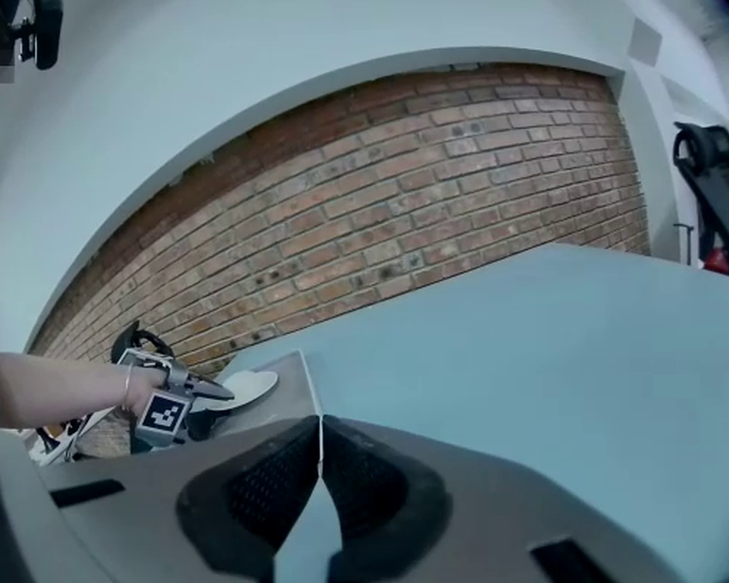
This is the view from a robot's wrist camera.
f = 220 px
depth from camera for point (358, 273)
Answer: approximately 711 mm
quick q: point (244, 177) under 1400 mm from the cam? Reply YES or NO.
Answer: YES
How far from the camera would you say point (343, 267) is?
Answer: approximately 704 mm
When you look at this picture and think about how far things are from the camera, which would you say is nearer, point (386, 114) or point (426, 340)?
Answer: point (426, 340)
